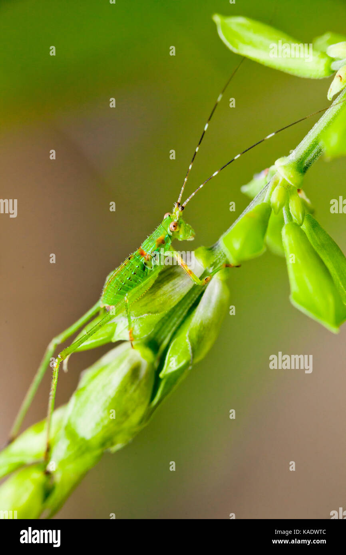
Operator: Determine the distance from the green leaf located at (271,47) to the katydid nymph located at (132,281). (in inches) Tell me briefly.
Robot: Roughly 1.0in in a straight line.
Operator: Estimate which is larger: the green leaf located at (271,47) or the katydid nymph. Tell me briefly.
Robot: The katydid nymph, I'd say.
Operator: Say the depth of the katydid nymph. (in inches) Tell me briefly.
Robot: 2.3in or so.
